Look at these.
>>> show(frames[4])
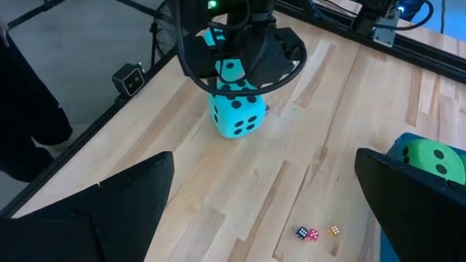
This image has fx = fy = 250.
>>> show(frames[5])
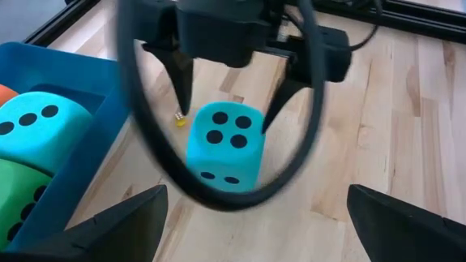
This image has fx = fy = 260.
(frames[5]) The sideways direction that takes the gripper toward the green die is left.
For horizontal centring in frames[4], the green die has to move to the left.
